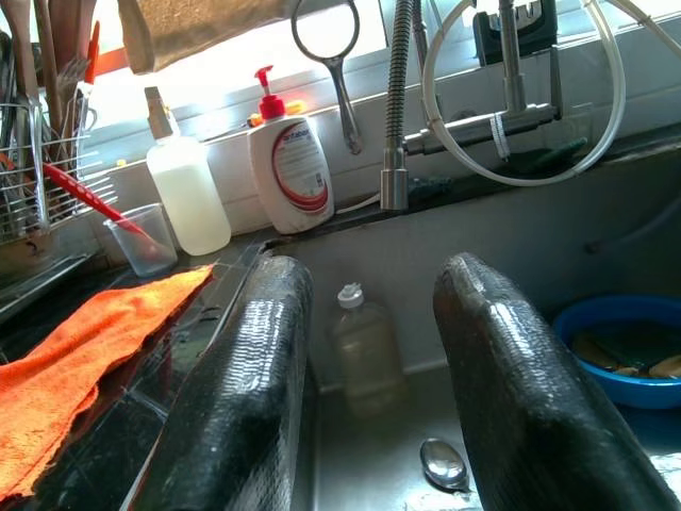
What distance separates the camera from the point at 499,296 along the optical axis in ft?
0.244

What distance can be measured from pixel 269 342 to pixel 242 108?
1.989 feet

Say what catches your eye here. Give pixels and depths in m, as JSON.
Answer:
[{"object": "spoon", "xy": [446, 464], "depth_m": 0.428}]

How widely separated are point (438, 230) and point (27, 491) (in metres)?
0.434

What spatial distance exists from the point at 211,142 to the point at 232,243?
135mm

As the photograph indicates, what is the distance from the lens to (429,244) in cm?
51.8

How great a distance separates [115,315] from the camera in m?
0.388

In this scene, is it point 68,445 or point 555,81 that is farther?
point 555,81

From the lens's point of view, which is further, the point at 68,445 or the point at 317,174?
the point at 317,174

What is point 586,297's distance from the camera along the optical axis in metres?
0.543

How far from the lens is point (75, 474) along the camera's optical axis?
22.2cm

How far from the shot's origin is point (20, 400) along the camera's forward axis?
293mm

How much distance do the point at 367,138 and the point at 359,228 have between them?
0.122m

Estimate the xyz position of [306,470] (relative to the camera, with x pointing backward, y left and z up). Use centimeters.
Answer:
(-45.3, 4.1, -23.3)

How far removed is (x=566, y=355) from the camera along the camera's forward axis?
0.062m

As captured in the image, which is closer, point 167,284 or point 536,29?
point 167,284

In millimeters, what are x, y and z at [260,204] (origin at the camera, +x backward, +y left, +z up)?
(-569, 114, 67)

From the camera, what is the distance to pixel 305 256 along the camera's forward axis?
0.523 metres
